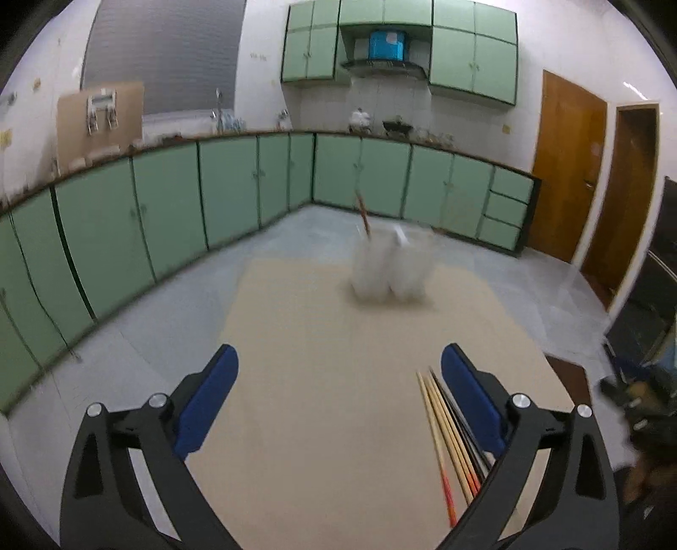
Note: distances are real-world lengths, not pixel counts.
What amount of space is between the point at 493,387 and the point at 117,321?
4.923ft

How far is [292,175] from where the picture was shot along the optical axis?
7.022 feet

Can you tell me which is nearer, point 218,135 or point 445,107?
point 218,135

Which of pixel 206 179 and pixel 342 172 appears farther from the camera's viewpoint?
pixel 342 172

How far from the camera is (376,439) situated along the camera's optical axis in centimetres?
25.7

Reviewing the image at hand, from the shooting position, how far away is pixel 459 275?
59.8 centimetres

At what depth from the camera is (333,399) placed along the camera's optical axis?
0.303 m

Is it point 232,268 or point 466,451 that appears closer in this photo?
point 466,451

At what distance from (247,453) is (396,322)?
315 mm

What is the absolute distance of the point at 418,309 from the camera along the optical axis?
1.548 feet

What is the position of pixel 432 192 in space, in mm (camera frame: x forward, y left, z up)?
(2088, -812, 747)

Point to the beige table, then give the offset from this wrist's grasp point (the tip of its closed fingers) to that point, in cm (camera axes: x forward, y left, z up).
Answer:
[322, 381], offset (19.5, 2.3, -10.2)

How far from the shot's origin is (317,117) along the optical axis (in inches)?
103.63

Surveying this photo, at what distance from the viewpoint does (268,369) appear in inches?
13.06

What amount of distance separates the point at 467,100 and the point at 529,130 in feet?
2.380

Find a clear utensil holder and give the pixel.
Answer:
(392, 265)

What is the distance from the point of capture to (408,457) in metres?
0.237

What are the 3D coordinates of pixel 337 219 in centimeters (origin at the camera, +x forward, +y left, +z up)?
(231.8, 2.4, 52.5)

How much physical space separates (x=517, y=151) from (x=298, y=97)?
2.522 meters
